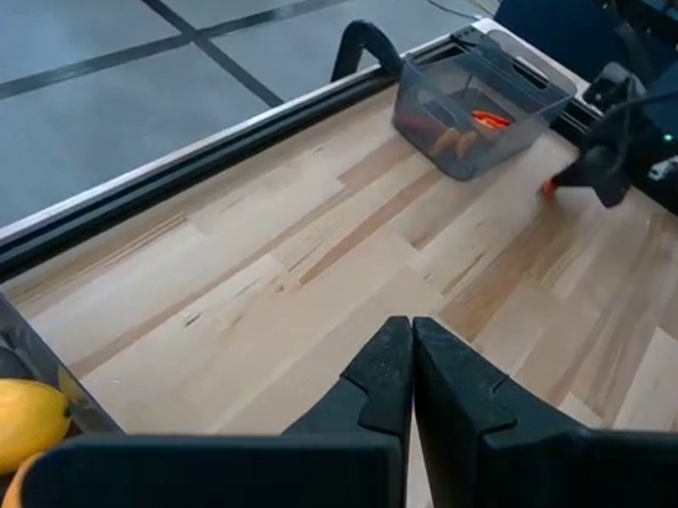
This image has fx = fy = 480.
<question>Okay, point (142, 217) versus point (346, 179): which one's closer to the camera?</question>
<answer>point (142, 217)</answer>
<question>Not the pixel distance, the real one: how far is point (290, 234) from point (346, 179)?</question>
<answer>approx. 9.7 cm</answer>
<question>Verify: point (101, 382) has smaller depth from the camera than point (69, 43). Reply YES or NO.</question>
<answer>YES</answer>
<question>Compute the depth of point (434, 302) in camera coordinates.</question>
<answer>approx. 41.9 cm</answer>
<question>Quick check: how far is point (101, 382) from point (565, 350)?</question>
<answer>approx. 37.6 cm</answer>
<question>Straight-line distance, point (69, 43) to point (434, 302)?</question>
<answer>approx. 206.3 cm</answer>
<question>How far back from the lens is point (565, 350)?</question>
<answer>approx. 41.6 cm</answer>
<question>Please tell me the depth of point (290, 234) as seen from the camera.</question>
<answer>approx. 43.0 cm</answer>
